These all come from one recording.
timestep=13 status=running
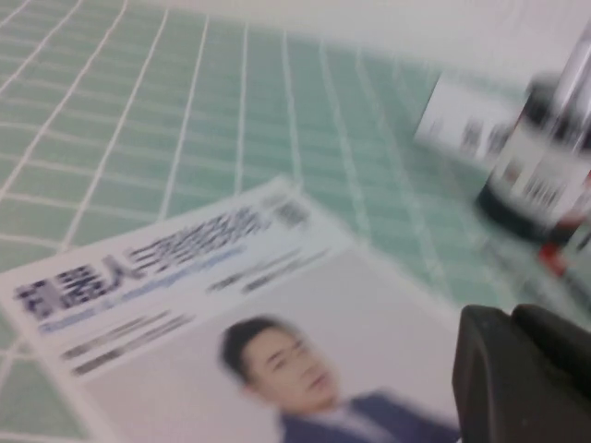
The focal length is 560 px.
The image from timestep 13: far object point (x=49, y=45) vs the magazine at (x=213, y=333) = Point (x=49, y=45)
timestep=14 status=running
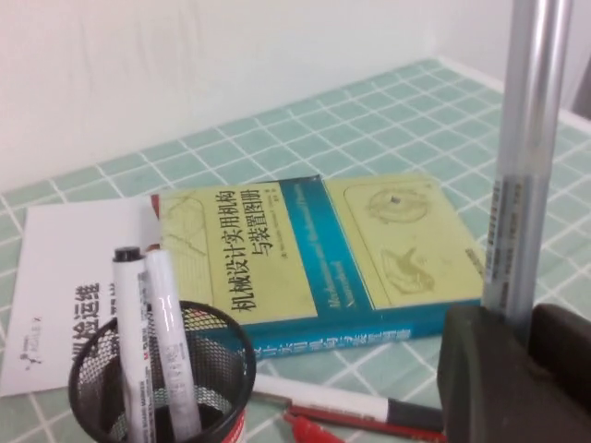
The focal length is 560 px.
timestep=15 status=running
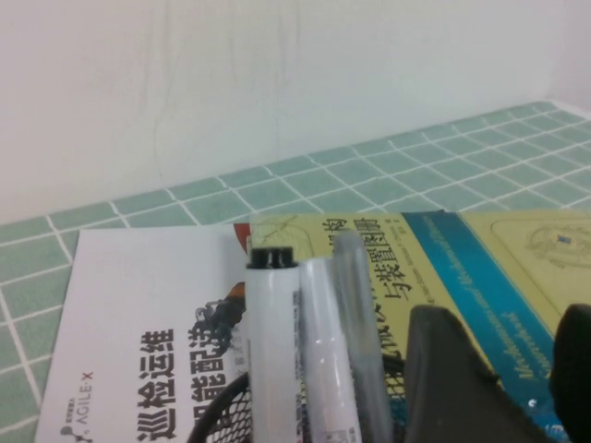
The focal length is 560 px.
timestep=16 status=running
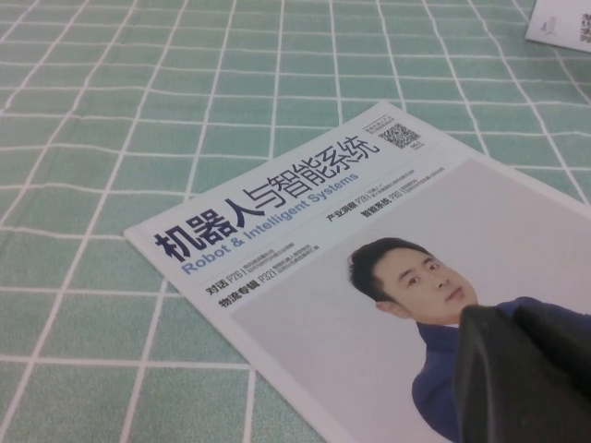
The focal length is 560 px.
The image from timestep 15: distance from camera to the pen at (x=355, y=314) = 0.169 m
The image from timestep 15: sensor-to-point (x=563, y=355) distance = 0.108 m
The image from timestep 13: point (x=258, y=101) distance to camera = 0.553 m
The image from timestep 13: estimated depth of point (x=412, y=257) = 0.401 m
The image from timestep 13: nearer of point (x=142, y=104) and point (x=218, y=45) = Point (x=142, y=104)
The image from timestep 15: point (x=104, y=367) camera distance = 0.301 m
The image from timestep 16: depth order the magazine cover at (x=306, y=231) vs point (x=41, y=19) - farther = Point (x=41, y=19)
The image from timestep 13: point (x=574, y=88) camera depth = 0.423 m
